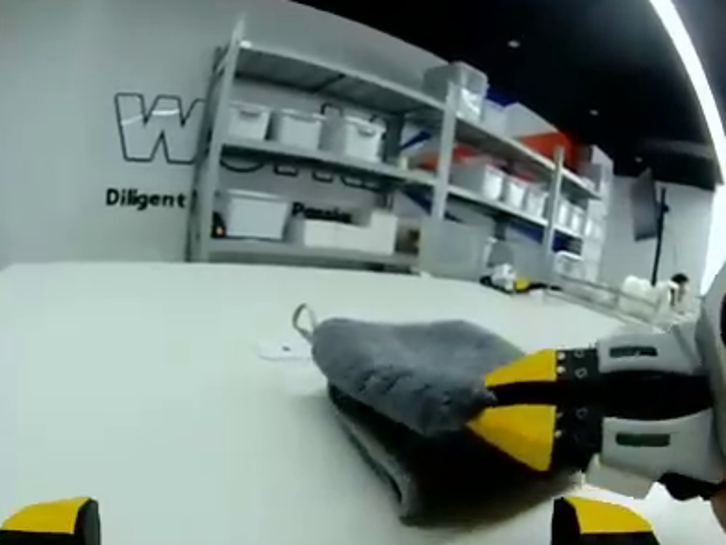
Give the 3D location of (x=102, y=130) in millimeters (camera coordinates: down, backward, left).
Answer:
(-954, -1944, 1559)

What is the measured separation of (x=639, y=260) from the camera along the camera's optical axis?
4.632m

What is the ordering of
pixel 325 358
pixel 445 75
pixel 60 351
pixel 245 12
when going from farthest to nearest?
1. pixel 445 75
2. pixel 245 12
3. pixel 60 351
4. pixel 325 358

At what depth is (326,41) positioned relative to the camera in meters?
2.646

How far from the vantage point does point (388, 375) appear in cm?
20.2

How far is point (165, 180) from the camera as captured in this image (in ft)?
7.356

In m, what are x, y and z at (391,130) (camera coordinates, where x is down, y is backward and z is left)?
(-1.168, -3.091, -0.250)

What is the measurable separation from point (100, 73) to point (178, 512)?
2.676 metres

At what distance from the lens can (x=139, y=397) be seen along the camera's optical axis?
244mm

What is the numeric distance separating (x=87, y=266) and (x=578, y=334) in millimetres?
1081

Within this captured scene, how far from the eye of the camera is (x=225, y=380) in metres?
0.300

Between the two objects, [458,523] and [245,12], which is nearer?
[458,523]

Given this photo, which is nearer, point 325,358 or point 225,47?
point 325,358

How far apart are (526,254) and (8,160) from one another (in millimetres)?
3909

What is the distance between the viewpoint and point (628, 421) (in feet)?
0.418

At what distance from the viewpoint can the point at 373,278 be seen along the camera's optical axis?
1048mm

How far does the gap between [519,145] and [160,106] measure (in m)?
2.752

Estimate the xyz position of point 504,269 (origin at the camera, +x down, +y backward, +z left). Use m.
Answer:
(-0.021, -1.289, -0.484)

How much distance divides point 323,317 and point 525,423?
0.429 m

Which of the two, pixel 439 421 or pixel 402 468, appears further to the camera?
pixel 402 468

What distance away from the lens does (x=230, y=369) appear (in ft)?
1.065

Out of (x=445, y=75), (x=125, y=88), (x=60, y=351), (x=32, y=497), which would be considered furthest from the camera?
(x=445, y=75)

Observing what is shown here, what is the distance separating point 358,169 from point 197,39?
144.2cm
